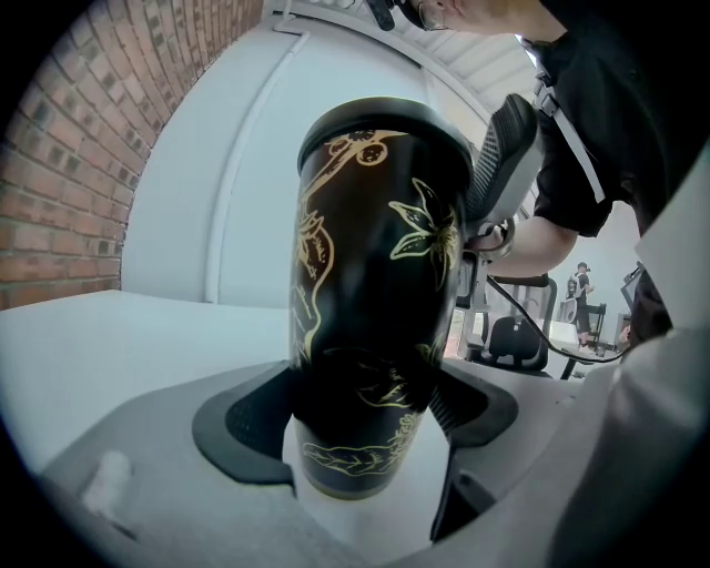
### Does the gap between the lens and the black bottle @ [371, 276] exceed 9.2 cm? True or false?
false

### Does the gap between the lens and the spot at pixel [340, 257] exceed 4 cm? True or false?
true

### Does the gap between the lens and the spot at pixel [297, 144] exceed 39 cm? True or false?
true

### Does the gap between the lens and the spot at pixel [359, 133] exceed 5 cm? True or false?
true

